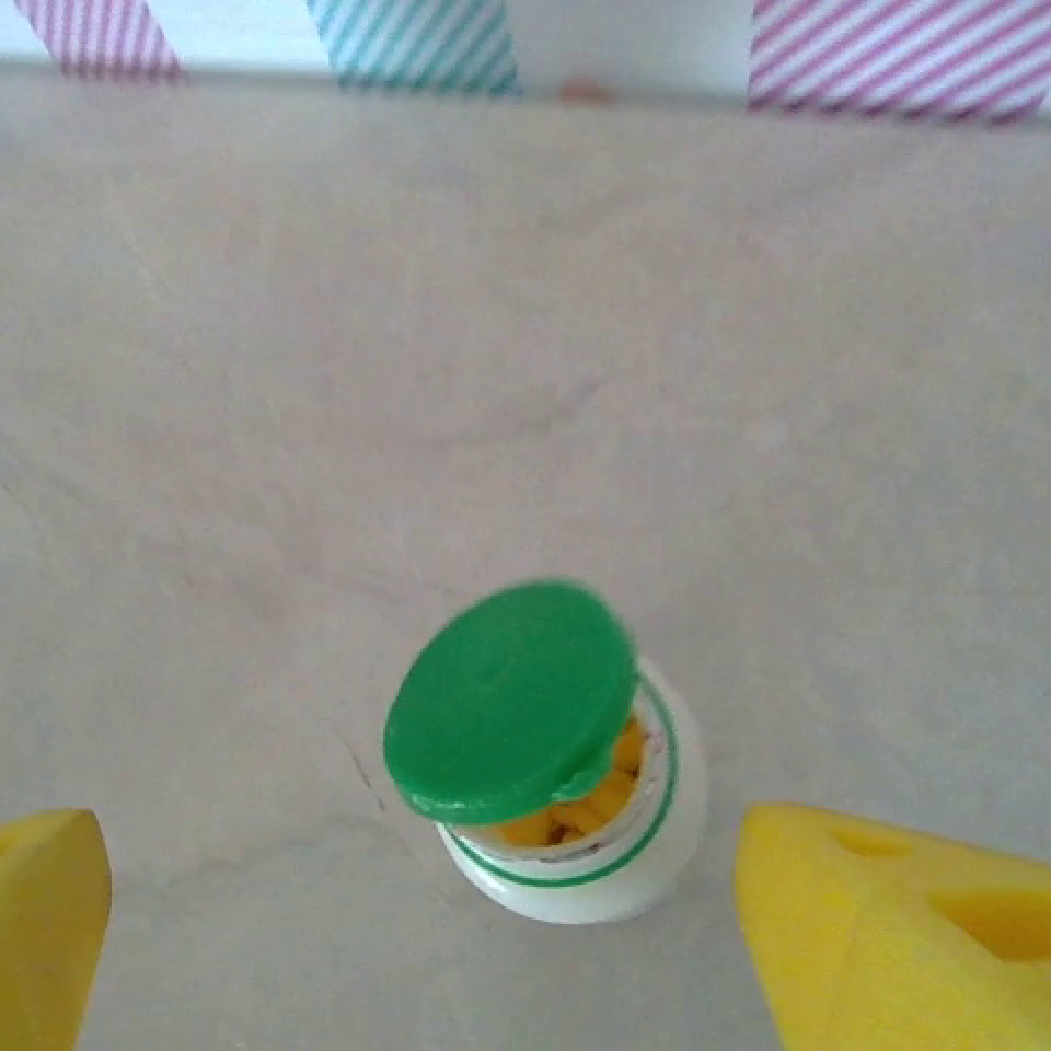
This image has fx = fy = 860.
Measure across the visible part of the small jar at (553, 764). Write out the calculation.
Physical size ≈ 5.8 cm
Opposite edges: (445, 628), (660, 897)
Apparent size = √((660 − 445)² + (897 − 628)²) = 344 px
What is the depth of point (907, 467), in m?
0.234
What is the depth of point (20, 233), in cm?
39.5
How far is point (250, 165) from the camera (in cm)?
36.5
